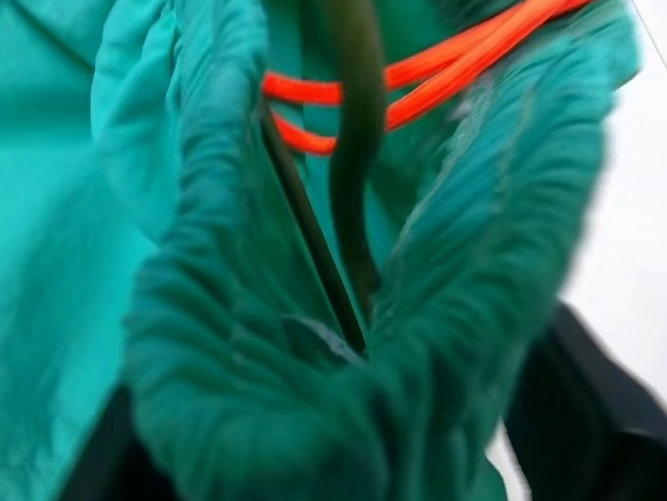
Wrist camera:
| point (x=488, y=74) distance from lens (inches) | 3.4 |
| camera-to-point (x=642, y=398) distance (inches) | 2.5 |
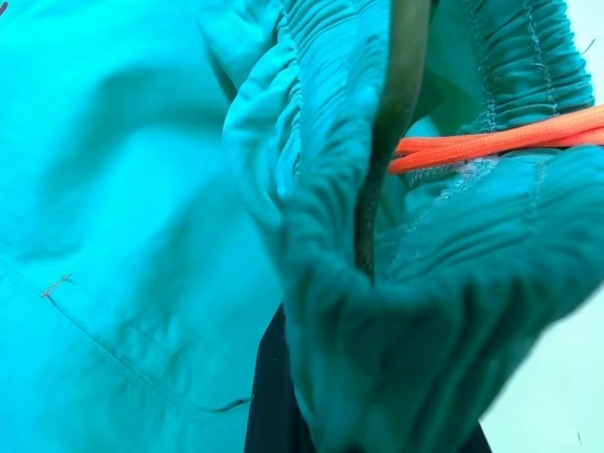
| point (x=142, y=249) distance from lens (inches) | 5.0 |
| camera-to-point (x=110, y=302) distance (inches) | 5.0 |
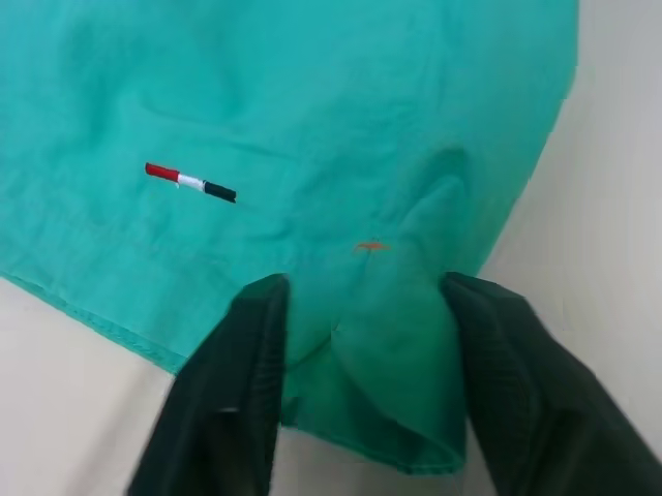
| the hem at (x=405, y=464) distance from lens (inches) | 3.2 |
| camera-to-point (x=482, y=349) distance (inches) | 2.9 |
